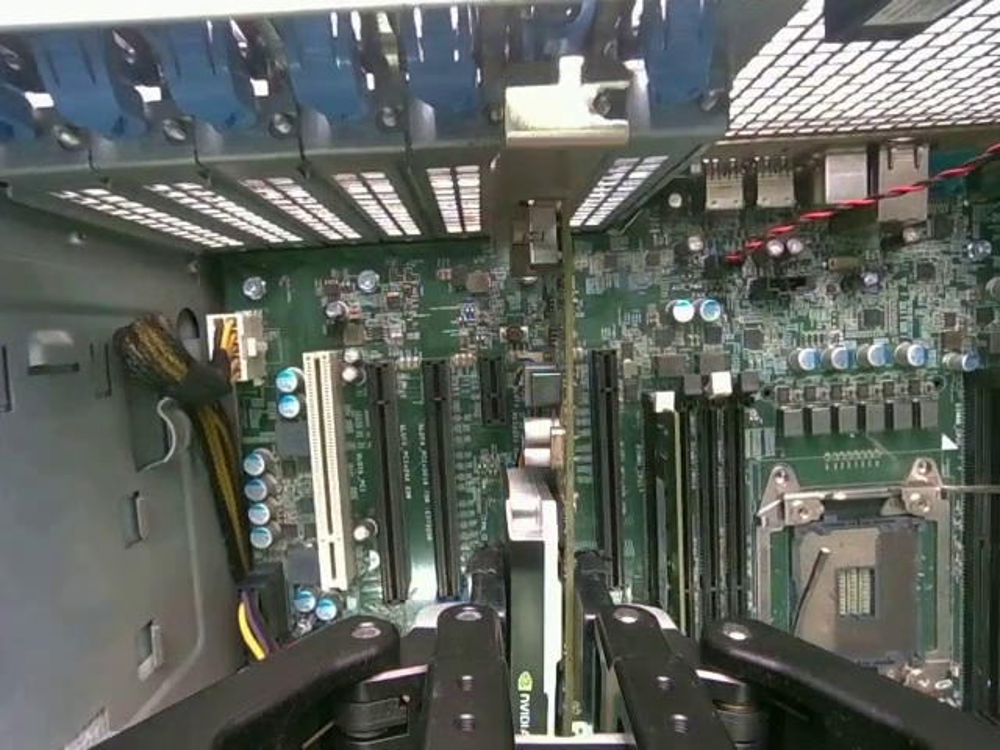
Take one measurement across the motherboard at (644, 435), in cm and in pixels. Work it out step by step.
Physical size ~ 27.9 cm
Edge pixels: (242, 422), (968, 447)
Apparent size = sqrt((968 - 242)**2 + (447 - 422)**2) = 726 px
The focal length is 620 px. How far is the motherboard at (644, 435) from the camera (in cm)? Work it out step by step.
Depth = focal length * physical size / apparent size = 620 * 27.9 / 726 = 23.8 cm
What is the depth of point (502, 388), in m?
0.23
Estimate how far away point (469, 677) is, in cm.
8.6
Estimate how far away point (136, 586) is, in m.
0.17
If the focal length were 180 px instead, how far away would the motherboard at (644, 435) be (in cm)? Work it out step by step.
Depth = focal length * physical size / apparent size = 180 * 27.9 / 726 = 6.9 cm
